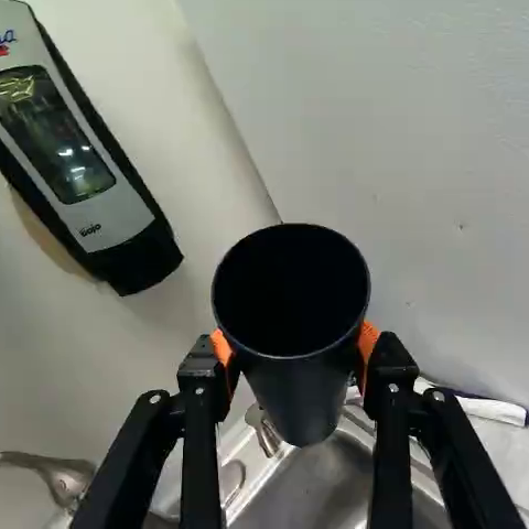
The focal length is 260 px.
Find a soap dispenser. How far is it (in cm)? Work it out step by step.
Position in the image: (65, 142)
Opposite edges: (2, 174), (96, 112)
Size in pixels = √((96 − 2)² + (174 − 112)²) = 113 px
True size ≈ 10.4 cm
Depth = focal length × true size ÷ size in pixels = 260 × 10.4 ÷ 113 = 23.9 cm
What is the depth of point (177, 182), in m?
0.40
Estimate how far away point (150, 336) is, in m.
0.41
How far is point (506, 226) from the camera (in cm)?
20.4
